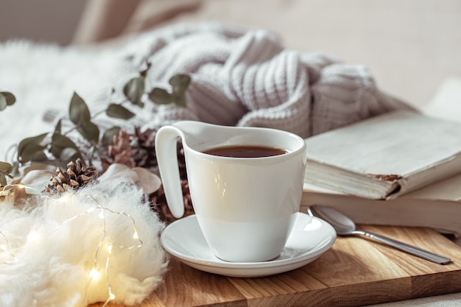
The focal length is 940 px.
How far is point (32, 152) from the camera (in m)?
0.895
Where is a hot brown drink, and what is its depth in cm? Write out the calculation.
Location: (245, 151)
Edge pixels: (203, 152), (286, 152)
Size in pixels = 286 - 203 = 83 px
Actual size ≈ 6.9 cm
Distance from the camera = focal length × actual size / size in pixels = 940 × 6.9 / 83 = 78.1 cm
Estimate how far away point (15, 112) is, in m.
1.171
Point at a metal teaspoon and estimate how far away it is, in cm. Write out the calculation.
Location: (350, 230)
Edge pixels: (307, 209), (448, 262)
Size in pixels = √((448 - 307)² + (262 - 209)²) = 151 px
Actual size ≈ 13.7 cm
Distance from the camera = focal length × actual size / size in pixels = 940 × 13.7 / 151 = 85.3 cm
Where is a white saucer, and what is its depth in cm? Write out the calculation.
Location: (289, 259)
Edge pixels: (166, 249), (333, 243)
Size in pixels = √((333 - 166)² + (249 - 243)²) = 167 px
Actual size ≈ 13.9 cm
Distance from the camera = focal length × actual size / size in pixels = 940 × 13.9 / 167 = 78.2 cm
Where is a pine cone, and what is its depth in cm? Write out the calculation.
Location: (71, 177)
Edge pixels: (45, 188), (95, 168)
Size in pixels = √((95 - 45)² + (188 - 168)²) = 54 px
Actual size ≈ 4.6 cm
Distance from the camera = focal length × actual size / size in pixels = 940 × 4.6 / 54 = 80.1 cm
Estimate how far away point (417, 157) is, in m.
0.901
